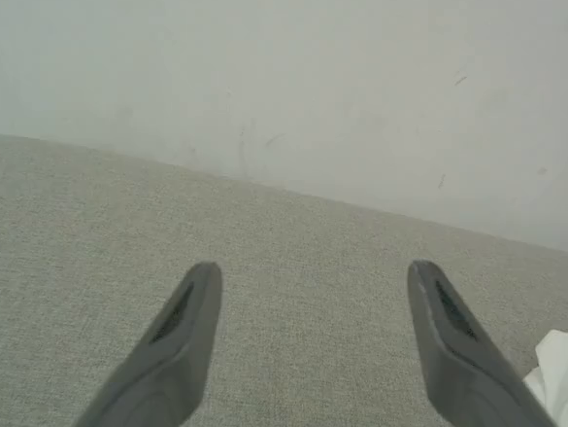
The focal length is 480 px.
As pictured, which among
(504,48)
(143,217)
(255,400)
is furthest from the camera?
(504,48)

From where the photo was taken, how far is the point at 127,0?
1.718 ft

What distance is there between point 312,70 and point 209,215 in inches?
10.12

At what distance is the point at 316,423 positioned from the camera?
0.754 feet

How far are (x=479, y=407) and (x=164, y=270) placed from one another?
0.854ft

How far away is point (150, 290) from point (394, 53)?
38.9 centimetres

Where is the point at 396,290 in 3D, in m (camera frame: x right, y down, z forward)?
(0.077, 0.053, 0.325)

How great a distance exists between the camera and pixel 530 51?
524mm

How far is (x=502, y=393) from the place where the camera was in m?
0.072

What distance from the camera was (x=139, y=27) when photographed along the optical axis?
53.7 centimetres

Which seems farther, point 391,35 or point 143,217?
point 391,35

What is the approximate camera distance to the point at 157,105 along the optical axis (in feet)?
1.898

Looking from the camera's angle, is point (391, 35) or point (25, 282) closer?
point (25, 282)

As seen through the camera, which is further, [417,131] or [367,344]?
[417,131]

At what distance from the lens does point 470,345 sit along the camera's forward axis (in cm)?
8.1

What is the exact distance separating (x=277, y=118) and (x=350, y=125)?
90 millimetres

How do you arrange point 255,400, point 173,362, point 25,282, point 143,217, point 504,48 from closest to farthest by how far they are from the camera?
point 173,362
point 255,400
point 25,282
point 143,217
point 504,48

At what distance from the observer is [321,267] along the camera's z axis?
1.095 ft

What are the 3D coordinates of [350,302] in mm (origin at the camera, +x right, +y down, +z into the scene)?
(42, 57, 307)

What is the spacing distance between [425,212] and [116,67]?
418 mm

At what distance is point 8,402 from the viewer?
0.226 metres

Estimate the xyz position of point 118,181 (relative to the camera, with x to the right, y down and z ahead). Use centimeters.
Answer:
(-13.3, -2.6, 40.2)

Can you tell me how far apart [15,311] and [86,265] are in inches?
1.92
